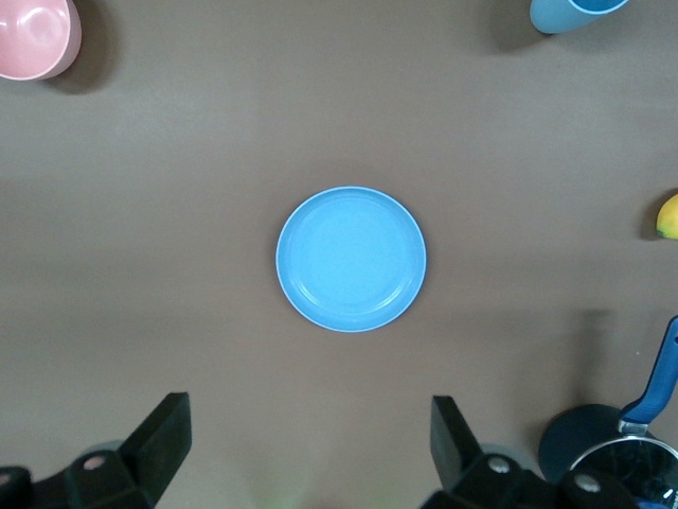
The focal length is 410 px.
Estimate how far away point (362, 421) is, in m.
0.622
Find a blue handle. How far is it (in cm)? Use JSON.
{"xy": [641, 413], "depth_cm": 51.9}
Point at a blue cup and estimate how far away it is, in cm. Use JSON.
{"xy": [554, 16], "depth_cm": 44.4}
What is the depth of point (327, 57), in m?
0.515
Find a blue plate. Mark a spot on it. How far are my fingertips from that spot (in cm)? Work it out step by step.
Where the fingertips would meet: at (314, 405), depth ≈ 16.4 cm
Blue plate: at (352, 249), depth ≈ 55.9 cm
Forward = object depth - fingertip depth = 55.9 - 16.4 = 39.5 cm
Right of the fingertips ≈ 2.5 cm
Down from the fingertips ≈ -6.9 cm
Total distance = √(forward² + right² + down²) = √(39.5² + 2.5² + (-6.9)²) = 40.2 cm
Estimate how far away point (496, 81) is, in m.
0.513
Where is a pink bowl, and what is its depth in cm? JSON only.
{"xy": [40, 32], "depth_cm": 51.3}
